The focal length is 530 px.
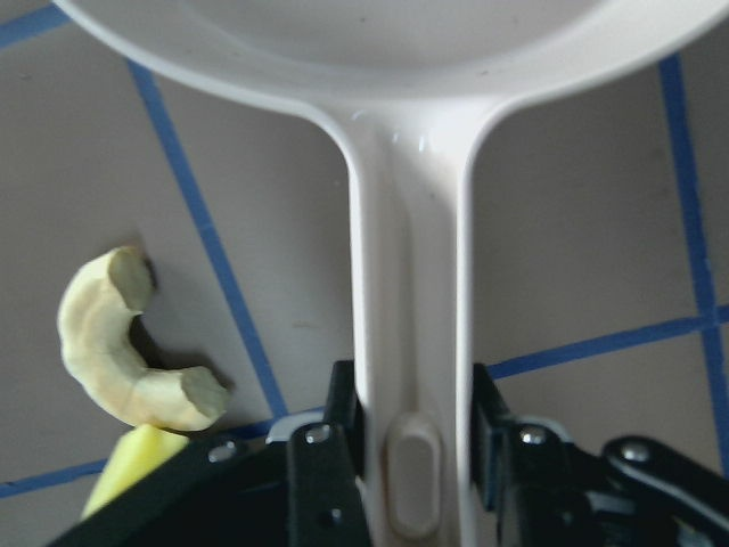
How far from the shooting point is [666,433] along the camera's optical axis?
0.930ft

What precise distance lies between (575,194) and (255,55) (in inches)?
6.61

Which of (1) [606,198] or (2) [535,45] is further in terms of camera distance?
(1) [606,198]

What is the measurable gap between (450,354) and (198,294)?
0.175 meters

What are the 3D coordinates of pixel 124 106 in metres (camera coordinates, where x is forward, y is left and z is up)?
(0.252, 0.117, 0.079)

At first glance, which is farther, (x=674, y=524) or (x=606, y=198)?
(x=606, y=198)

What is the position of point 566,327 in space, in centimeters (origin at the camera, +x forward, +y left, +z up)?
(27.3, -10.2, -2.9)

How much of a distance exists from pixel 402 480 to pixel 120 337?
0.191 meters

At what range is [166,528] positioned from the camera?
8.8 cm

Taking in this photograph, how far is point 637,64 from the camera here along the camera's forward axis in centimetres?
13.6

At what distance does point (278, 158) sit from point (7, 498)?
0.859 ft

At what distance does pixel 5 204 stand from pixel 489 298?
25.1 centimetres

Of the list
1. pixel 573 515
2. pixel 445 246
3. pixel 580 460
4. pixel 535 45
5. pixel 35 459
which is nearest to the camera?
pixel 573 515

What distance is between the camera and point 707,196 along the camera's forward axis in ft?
0.842

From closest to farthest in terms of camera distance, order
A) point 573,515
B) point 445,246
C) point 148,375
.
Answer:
point 573,515
point 445,246
point 148,375

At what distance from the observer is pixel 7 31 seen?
0.245 m

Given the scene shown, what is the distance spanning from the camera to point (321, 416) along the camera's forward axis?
0.387ft

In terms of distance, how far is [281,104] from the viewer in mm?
132

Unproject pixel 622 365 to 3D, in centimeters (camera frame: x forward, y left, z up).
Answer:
(27.7, -13.3, -4.9)

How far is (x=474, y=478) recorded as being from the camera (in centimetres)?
13.6

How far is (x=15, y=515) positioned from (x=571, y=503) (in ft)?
1.158

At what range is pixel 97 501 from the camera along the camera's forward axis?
286 millimetres

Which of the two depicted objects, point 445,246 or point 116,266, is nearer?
point 445,246
